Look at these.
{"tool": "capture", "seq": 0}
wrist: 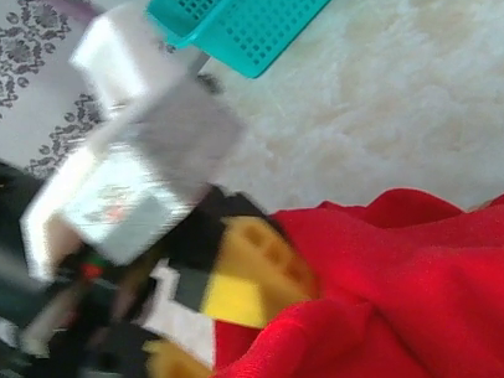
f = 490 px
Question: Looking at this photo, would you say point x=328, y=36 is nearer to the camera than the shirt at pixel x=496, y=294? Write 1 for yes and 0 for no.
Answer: 0

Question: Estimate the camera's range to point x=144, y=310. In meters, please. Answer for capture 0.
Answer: Close to 0.202m.

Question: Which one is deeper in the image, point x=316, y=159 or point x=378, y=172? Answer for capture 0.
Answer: Point x=316, y=159 sits farther back.

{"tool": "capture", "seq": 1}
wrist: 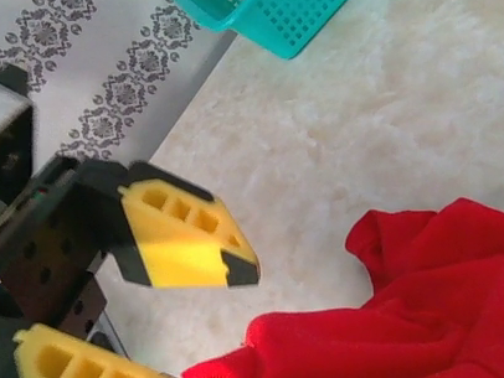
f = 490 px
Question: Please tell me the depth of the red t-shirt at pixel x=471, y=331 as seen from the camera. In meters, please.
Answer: Roughly 0.217m from the viewpoint.

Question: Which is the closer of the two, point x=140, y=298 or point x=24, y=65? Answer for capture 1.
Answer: That's point x=140, y=298.

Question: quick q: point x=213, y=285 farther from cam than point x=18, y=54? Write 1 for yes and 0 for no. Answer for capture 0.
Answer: 0

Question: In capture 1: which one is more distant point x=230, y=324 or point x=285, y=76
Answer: Point x=285, y=76 is further away.

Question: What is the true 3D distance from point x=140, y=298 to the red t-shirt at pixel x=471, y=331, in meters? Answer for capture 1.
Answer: About 0.417m apart.

